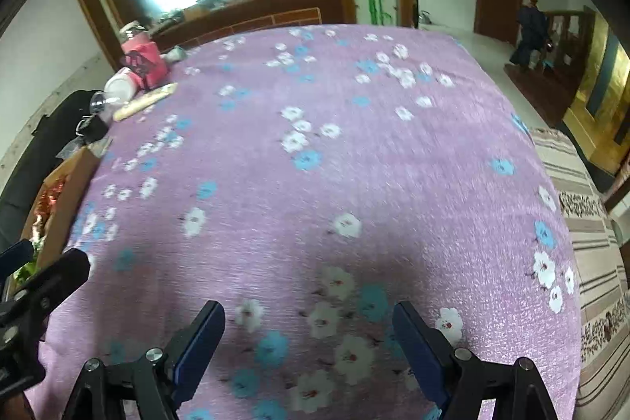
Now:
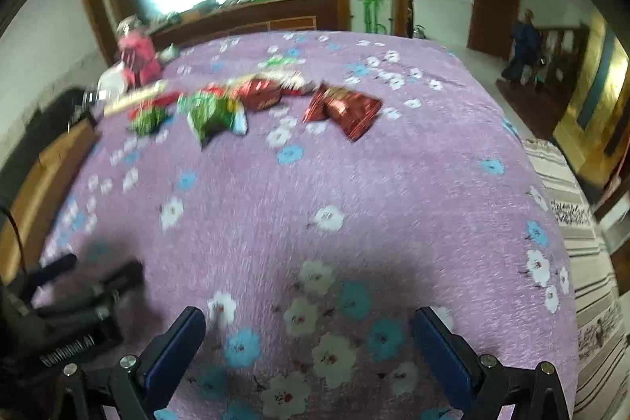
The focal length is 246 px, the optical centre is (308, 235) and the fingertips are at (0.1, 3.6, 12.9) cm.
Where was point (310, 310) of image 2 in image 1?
[332, 314]
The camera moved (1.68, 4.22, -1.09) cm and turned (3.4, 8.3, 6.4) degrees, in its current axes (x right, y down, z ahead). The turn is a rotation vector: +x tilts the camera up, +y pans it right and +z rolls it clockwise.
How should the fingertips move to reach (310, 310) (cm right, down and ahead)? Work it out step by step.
Same point in image 1: (332, 314)
Lens distortion: too large to triangulate
Depth by eye ≈ 12.8 cm
Right of the camera = (x - centre x) * depth / focal length = (310 - 308) * 12.8 / 246 = 0.1 cm
Down from the camera = (y - centre y) * depth / focal length = (310 - 235) * 12.8 / 246 = 3.9 cm
From the fingertips = (right, down, depth) - fingertips = (0.1, 3.9, 12.8) - (0.1, 3.6, 12.9) = (0.0, 0.3, -0.1) cm
Would closing now pinch that exact spot? yes
